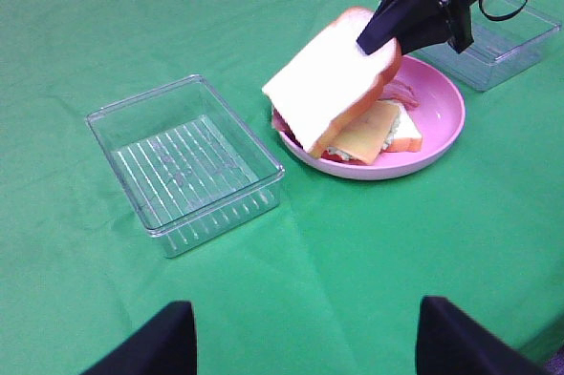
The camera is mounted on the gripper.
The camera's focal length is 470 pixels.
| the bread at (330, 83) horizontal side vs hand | right |
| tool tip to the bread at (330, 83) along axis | 36.8 cm |
